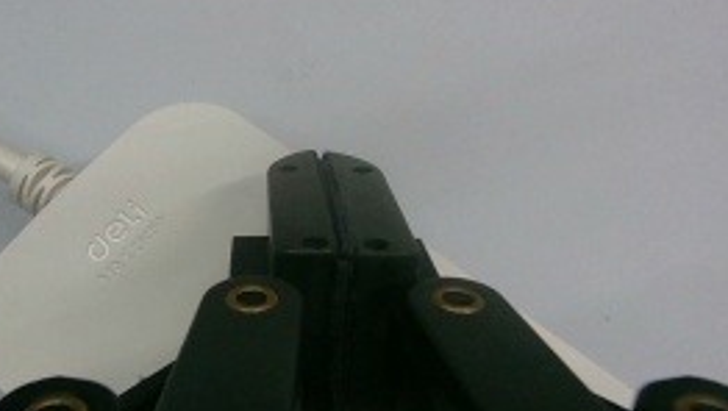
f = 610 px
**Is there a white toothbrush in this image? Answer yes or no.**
no

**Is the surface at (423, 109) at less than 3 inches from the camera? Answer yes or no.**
no

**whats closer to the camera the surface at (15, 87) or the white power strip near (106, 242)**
the white power strip near (106, 242)

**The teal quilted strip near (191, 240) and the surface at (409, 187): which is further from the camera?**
I don't see any teal quilted strip in this image.

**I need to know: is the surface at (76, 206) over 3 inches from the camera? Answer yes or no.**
yes

